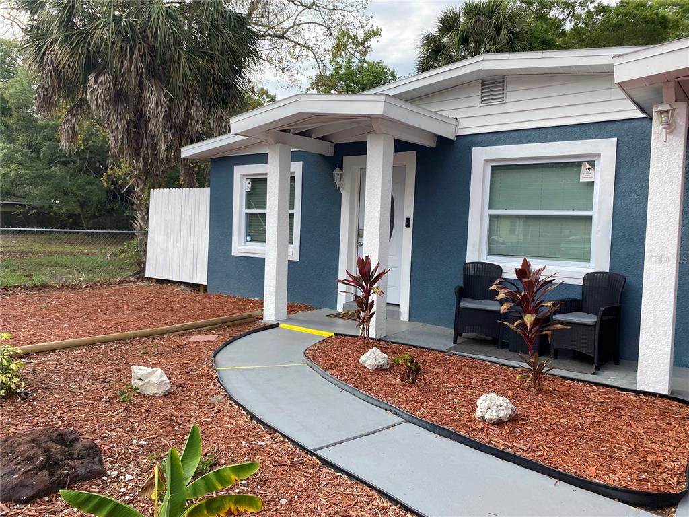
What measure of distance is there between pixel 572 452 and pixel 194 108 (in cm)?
946

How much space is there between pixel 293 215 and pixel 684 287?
5.58 m

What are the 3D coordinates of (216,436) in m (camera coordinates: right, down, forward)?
(-0.86, 1.20, 3.32)

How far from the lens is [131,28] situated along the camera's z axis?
948 centimetres

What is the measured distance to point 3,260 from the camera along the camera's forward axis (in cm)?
1048

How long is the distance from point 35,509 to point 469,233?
5.29 metres

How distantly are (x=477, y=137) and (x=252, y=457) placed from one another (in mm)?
4908

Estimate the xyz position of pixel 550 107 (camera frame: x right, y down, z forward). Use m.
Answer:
(2.43, -1.79, 5.83)

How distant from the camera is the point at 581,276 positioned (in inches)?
219

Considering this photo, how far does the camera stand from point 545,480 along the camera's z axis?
9.31ft

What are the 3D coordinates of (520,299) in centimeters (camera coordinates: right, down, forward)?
(145, 34, 405)

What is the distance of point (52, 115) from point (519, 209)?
9805 millimetres

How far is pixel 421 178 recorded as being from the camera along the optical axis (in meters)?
6.84

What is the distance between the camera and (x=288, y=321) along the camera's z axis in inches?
267

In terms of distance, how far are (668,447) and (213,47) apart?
10.3m

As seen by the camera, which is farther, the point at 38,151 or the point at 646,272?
the point at 38,151

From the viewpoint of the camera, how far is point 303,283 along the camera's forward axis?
8.13 m

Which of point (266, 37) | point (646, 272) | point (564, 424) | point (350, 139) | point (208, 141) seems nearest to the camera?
point (564, 424)

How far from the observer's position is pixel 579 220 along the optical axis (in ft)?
18.7

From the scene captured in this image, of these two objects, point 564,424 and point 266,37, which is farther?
point 266,37

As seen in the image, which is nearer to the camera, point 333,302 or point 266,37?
point 333,302

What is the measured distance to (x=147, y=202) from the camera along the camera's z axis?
11836 mm

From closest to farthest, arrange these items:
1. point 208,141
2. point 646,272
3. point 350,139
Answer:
point 646,272 → point 350,139 → point 208,141
